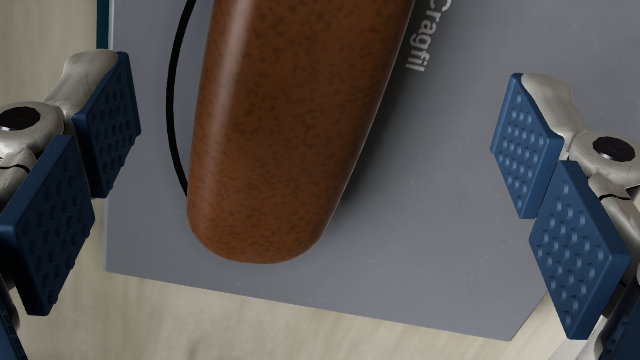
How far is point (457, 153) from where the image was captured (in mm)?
248

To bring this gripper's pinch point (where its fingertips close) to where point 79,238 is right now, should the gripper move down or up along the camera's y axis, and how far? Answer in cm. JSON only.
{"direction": "down", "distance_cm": 2.6}

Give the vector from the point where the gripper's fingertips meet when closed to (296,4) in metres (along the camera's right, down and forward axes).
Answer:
(-0.006, -0.035, 0.028)

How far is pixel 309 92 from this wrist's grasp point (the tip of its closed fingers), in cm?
4.8

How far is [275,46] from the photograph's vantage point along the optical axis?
175 mm

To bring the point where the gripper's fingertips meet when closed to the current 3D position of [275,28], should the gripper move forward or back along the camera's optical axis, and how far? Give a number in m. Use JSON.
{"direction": "forward", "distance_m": 0.032}

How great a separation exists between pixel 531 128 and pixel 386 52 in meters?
0.07

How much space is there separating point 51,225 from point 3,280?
12 mm

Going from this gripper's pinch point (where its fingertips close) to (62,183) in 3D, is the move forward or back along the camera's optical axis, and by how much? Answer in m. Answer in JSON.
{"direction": "back", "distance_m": 0.034}

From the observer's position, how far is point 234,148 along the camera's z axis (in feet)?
0.65

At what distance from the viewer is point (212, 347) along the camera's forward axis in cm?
37.7

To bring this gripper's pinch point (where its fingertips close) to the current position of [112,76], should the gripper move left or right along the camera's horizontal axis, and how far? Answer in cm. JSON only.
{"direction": "left", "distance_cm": 4.5}

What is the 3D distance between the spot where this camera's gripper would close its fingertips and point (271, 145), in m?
0.06

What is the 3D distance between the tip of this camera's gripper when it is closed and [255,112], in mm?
54

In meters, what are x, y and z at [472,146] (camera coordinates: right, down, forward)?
(0.063, -0.014, 0.246)

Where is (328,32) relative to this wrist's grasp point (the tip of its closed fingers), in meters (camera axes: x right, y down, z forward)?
(0.003, -0.029, 0.034)

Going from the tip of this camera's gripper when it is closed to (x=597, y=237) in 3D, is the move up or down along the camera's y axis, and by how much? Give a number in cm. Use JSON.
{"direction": "down", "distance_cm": 2.4}

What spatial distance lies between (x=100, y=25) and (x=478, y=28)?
14.8 cm

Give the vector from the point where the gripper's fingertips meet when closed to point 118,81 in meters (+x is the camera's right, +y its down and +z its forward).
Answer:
(-0.045, -0.008, -0.007)

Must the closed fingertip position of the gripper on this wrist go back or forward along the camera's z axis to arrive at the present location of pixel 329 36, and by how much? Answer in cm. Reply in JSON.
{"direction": "forward", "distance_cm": 3.5}
